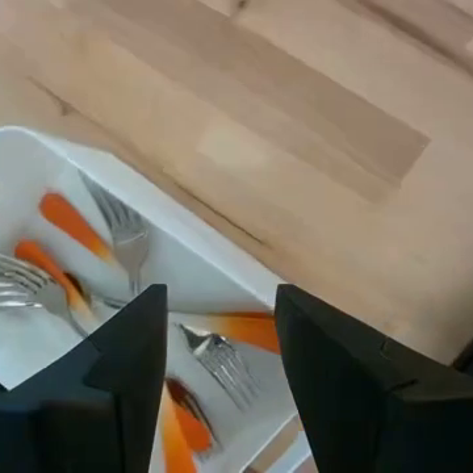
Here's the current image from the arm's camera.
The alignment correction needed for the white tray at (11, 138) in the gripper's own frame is 9.2 centimetres left and 2.9 centimetres up.
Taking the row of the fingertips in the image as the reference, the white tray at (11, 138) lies above it.
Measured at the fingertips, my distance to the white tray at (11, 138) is 13.9 centimetres.
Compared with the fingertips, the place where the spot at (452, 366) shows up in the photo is lower.
